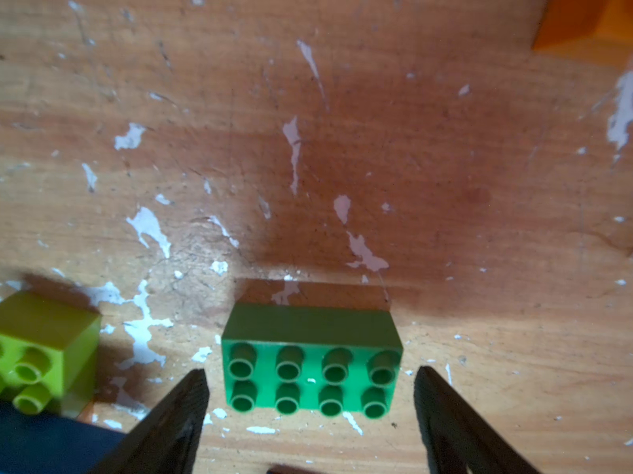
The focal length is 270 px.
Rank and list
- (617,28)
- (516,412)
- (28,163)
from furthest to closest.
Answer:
(516,412) > (28,163) > (617,28)

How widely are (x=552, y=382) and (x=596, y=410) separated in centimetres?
3.3

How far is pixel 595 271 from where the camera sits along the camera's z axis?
10.5 cm

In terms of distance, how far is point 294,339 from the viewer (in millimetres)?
93

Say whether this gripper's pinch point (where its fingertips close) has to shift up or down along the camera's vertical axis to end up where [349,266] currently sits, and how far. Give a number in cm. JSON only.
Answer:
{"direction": "up", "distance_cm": 3.8}

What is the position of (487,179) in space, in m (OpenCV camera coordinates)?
(0.058, -0.018, 0.091)

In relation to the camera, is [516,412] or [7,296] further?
[516,412]

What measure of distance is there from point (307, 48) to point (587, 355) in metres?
0.165

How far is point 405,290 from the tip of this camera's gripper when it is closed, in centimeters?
4.7

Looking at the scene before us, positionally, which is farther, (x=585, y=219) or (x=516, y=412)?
(x=516, y=412)

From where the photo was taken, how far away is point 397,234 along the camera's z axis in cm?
9.8

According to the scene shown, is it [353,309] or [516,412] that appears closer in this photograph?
[353,309]

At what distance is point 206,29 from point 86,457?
140mm

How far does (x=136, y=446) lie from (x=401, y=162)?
10.2 cm

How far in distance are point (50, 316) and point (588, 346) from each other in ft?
0.732

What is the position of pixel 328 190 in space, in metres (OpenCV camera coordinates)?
(0.004, -0.015, 0.092)

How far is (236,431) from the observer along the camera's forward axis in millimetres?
139

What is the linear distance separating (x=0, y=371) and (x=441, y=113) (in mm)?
176

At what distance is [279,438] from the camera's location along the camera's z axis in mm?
141

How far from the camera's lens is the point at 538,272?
10.5cm

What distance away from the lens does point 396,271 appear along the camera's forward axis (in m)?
0.104

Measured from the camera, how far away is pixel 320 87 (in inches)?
3.16

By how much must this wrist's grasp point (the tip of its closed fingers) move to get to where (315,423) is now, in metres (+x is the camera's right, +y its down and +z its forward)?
(0.000, 0.039, 0.040)

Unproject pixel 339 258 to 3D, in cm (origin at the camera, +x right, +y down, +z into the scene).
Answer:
(0.8, 0.7, 10.2)

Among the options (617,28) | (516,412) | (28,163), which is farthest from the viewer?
(516,412)

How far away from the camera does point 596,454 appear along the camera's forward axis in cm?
14.7

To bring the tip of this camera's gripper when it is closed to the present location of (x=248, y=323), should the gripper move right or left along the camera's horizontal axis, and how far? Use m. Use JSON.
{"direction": "left", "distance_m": 0.025}
